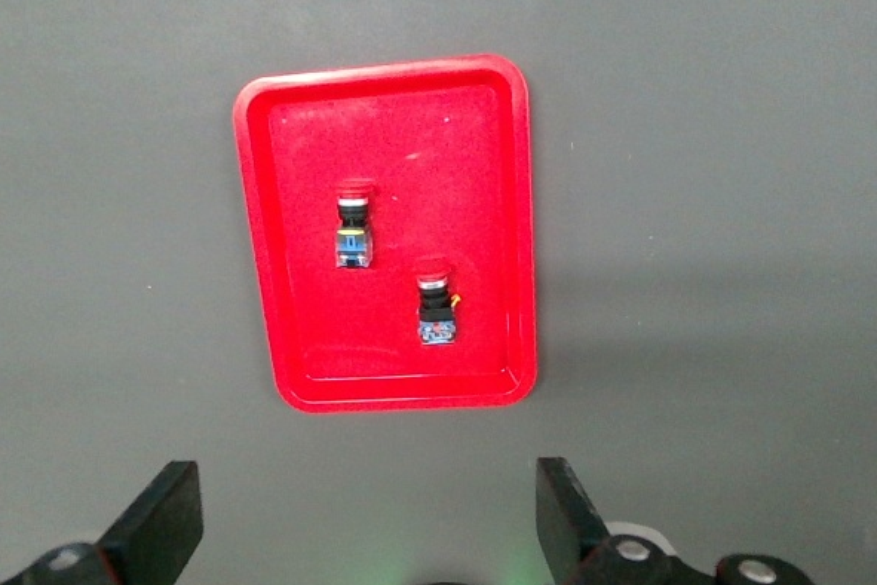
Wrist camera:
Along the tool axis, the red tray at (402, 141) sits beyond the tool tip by 15.4 in.
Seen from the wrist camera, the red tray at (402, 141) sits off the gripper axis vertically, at 6.2 in up.
